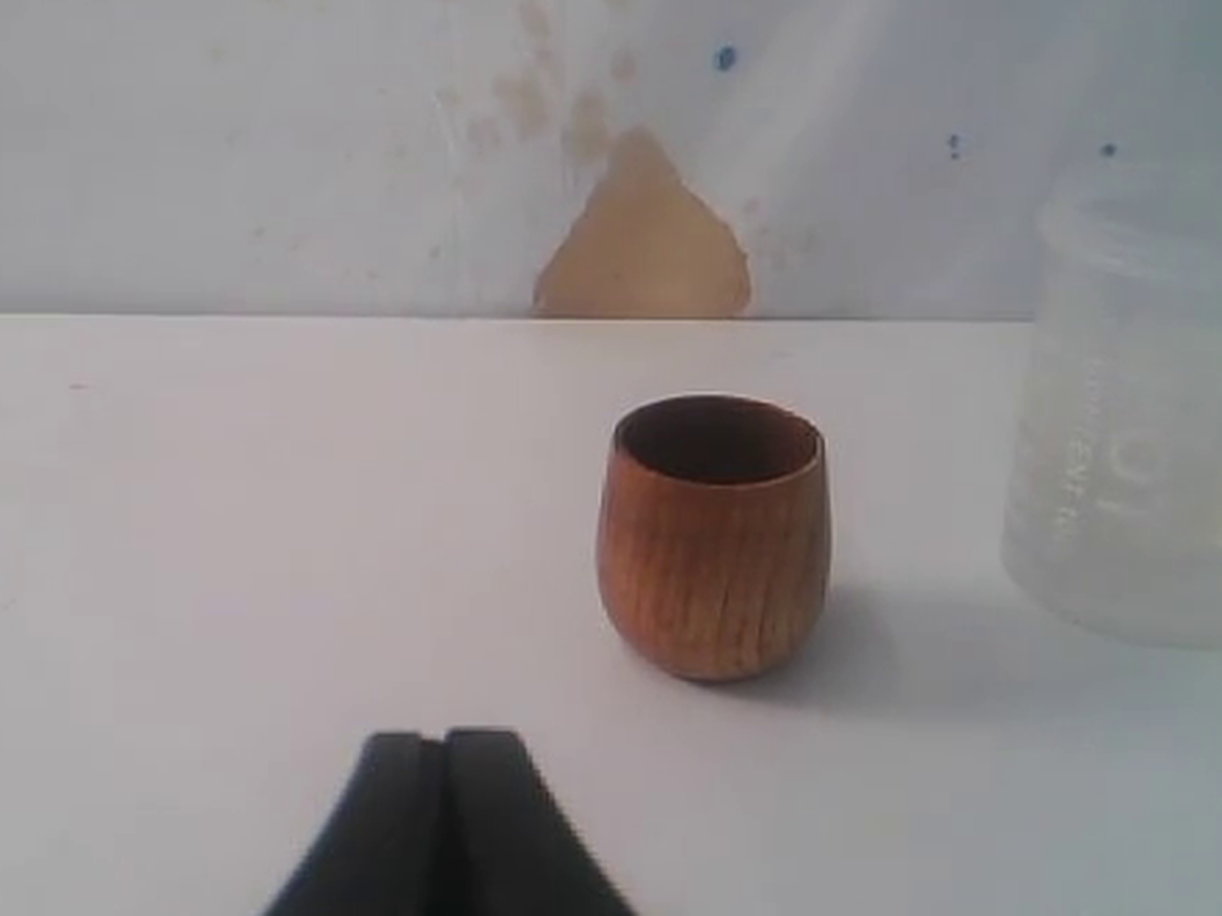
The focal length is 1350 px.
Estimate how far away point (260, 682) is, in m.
0.458
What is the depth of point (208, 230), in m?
0.735
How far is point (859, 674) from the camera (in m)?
0.453
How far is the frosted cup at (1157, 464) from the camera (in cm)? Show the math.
Physical size: about 16.3 cm
Opposite edges: (1144, 641), (1181, 165)
Apparent size = sqrt((1181 - 1144)^2 + (641 - 165)^2) = 477 px
Depth = focal length * physical size / apparent size = 1350 * 16.3 / 477 = 46.1 cm
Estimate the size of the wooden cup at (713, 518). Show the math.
Physical size: about 9.7 cm
Opposite edges: (713, 395), (713, 680)
Apparent size = 680 - 395 = 285 px
